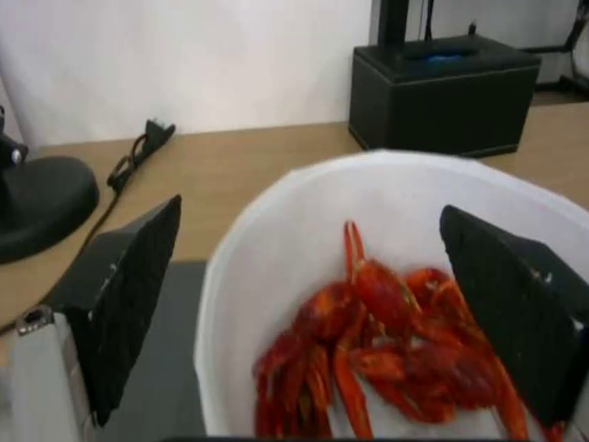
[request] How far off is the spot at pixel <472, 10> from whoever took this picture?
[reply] From the viewpoint of this photo, the spot at pixel <472, 10> is 257.4 cm away.
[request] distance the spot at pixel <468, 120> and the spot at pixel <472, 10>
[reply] As the crow flies, the spot at pixel <468, 120> to the spot at pixel <472, 10> is 266.2 cm.
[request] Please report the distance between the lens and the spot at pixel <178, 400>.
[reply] Looking through the camera, the spot at pixel <178, 400> is about 23.5 cm away.
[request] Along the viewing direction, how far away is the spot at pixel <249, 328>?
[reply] The distance between the lens and the spot at pixel <249, 328> is 21.3 cm.
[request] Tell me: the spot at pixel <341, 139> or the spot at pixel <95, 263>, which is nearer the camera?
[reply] From the camera's viewpoint, the closer of the spot at pixel <341, 139> and the spot at pixel <95, 263> is the spot at pixel <95, 263>.
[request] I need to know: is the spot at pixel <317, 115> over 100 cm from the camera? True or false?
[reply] False.
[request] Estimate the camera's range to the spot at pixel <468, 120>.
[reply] Measured from the camera, the spot at pixel <468, 120> is 42.5 cm away.
